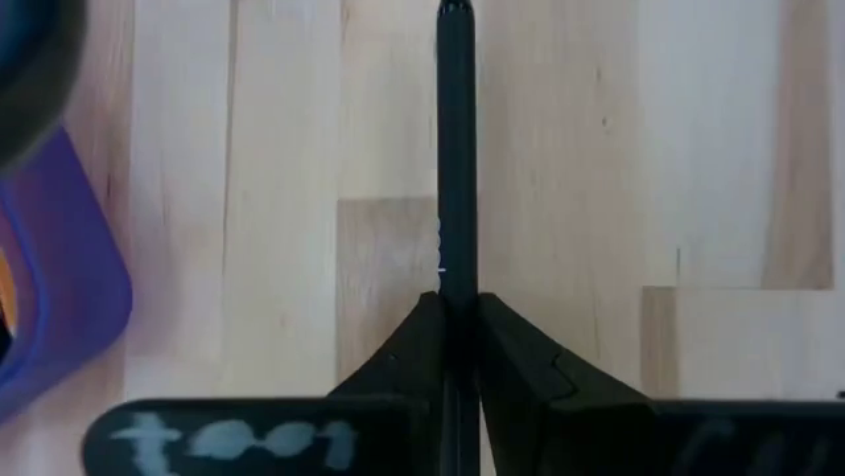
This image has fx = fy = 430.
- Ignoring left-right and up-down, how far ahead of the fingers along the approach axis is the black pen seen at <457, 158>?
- 11 mm
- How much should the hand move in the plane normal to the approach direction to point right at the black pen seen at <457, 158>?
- Left by 2 mm, then up by 38 mm
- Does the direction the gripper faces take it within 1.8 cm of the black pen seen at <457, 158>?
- No
